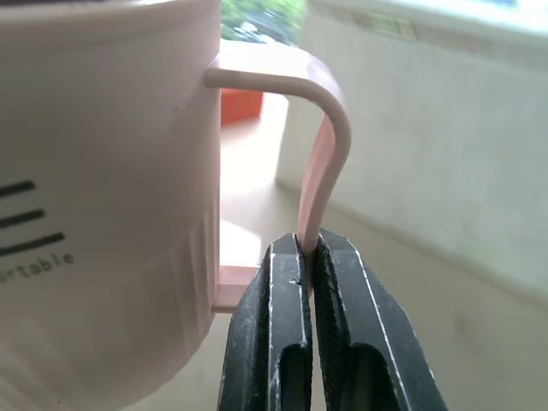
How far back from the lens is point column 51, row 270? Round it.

6 centimeters

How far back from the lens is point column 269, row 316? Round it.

6 centimeters

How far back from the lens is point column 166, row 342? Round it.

10 centimeters

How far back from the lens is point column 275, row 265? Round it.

7 centimeters

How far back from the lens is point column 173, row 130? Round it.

7 centimeters

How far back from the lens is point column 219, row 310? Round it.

12 centimeters

